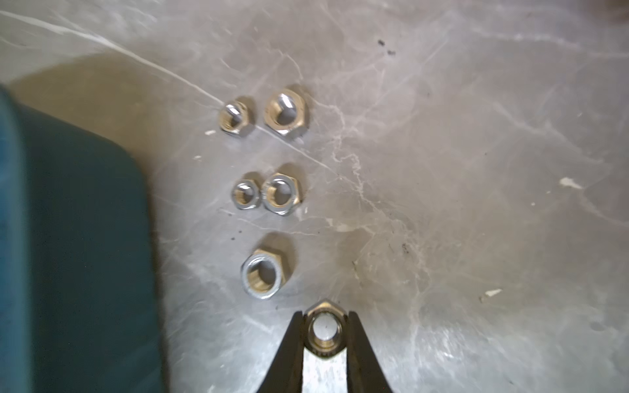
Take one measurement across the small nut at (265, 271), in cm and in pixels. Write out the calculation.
Real span: about 2.7 cm
Opposite edges: (246, 291), (281, 256)
Apparent span = sqrt((281 - 246)^2 + (291 - 256)^2) = 49 px
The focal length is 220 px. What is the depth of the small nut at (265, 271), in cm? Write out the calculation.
Distance from the camera = focal length * real span / apparent span = 220 * 2.7 / 49 = 12.1 cm
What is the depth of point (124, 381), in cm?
10.4
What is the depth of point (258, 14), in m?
0.149
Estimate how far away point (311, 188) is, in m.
0.135
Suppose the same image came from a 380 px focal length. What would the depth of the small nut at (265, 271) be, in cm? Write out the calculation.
Distance from the camera = focal length * real span / apparent span = 380 * 2.7 / 49 = 20.9 cm
